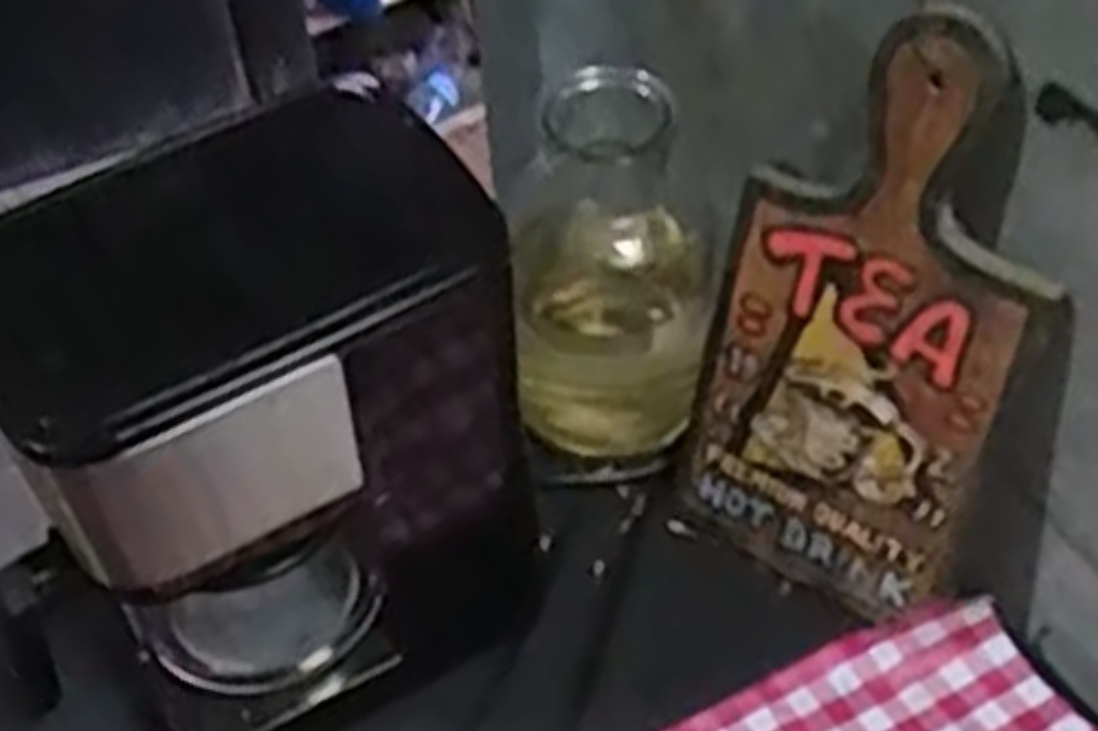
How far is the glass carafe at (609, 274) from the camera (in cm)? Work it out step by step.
Opposite edges: (609, 66), (609, 483)
True size ≈ 20.4 cm
Size in the image = 483 − 66 = 417 px
Focal length ≈ 1520 px
Depth = focal length × true size ÷ size in the image = 1520 × 20.4 ÷ 417 = 74.4 cm
